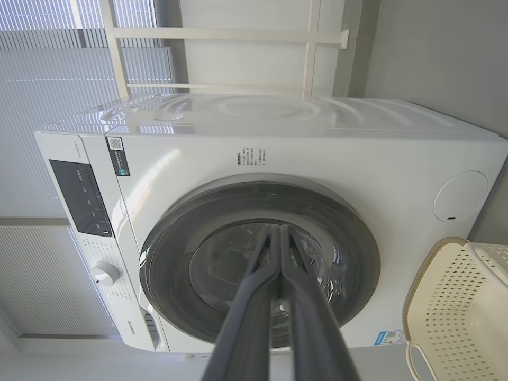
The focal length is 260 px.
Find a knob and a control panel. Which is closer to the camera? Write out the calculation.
Knob: pixel (104, 273), depth ≈ 51.0 cm
Control panel: pixel (79, 198), depth ≈ 44.5 cm
Comparison: 44.5 < 51.0
Closer to the camera: control panel
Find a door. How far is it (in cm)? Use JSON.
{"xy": [172, 254], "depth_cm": 46.1}
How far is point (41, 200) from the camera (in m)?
1.368
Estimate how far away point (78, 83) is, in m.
1.109
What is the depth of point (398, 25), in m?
0.816
